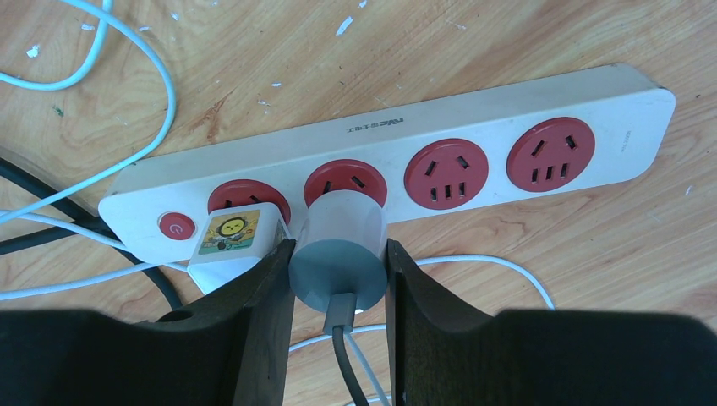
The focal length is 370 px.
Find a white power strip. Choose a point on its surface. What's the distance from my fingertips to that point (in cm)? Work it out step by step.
Where the fingertips would meet: at (340, 249), depth ≈ 14.9 cm
White power strip: at (608, 96), depth ≈ 14.1 cm
Forward = object depth − fingertip depth = 14.1 − 14.9 = -0.8 cm
Right of the fingertips ≈ 10.5 cm
Down from the fingertips ≈ -6.0 cm
Straight-line distance = √(forward² + right² + down²) = √((-0.8)² + 10.5² + (-6.0)²) = 12.1 cm
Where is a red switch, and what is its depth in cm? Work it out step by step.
Location: (177, 227)
Opposite edges: (159, 226), (194, 226)
Size in the image = 194 − 159 = 35 px
Physical size ≈ 1.6 cm
Depth = focal length × physical size / size in the image = 370 × 1.6 / 35 = 16.9 cm
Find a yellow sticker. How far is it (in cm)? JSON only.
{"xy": [232, 227], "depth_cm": 14.7}
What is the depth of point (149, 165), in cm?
17.1
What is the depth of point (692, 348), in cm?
3.3
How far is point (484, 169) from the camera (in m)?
0.156
